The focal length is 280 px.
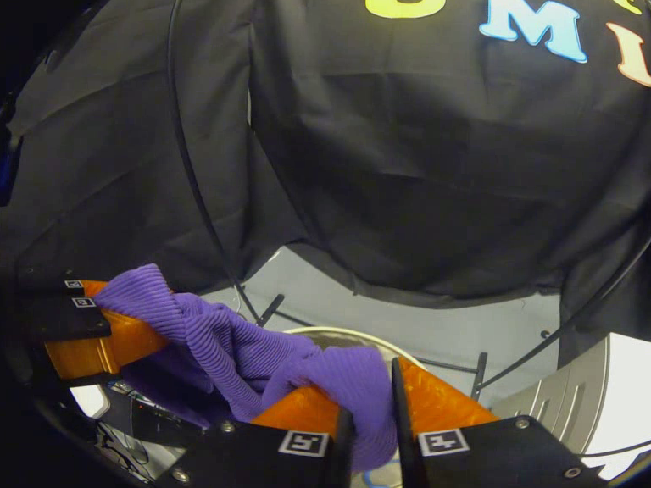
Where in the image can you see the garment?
(236, 352)

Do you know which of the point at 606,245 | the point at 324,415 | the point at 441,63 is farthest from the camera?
the point at 606,245

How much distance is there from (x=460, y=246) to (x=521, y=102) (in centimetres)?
62.0

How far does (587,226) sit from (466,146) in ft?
2.123

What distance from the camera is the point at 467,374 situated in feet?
3.044

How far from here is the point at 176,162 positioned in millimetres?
841

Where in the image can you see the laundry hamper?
(338,333)

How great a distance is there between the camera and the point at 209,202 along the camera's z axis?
3.318 ft

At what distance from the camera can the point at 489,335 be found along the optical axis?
40.27 inches

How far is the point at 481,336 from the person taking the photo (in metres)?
1.028

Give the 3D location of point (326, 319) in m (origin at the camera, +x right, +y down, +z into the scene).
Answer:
(-0.003, 0.399, 1.223)

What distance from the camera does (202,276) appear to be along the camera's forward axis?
121.9 cm

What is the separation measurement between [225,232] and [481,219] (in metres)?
0.999

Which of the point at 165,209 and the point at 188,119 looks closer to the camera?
the point at 188,119

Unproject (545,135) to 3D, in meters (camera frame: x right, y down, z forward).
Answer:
(0.611, -0.359, 0.527)

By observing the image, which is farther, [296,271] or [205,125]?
[296,271]

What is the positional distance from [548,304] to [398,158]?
3.924 ft

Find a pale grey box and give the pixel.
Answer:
(643, 385)

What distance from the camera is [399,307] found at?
119.0cm

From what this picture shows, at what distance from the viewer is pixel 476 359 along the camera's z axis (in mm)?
967
